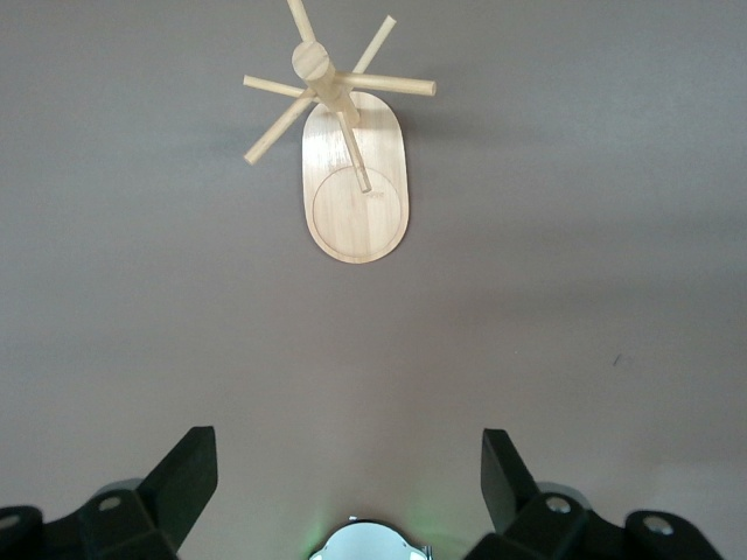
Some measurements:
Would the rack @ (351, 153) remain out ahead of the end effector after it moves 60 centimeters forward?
no
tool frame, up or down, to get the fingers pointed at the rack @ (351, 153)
up
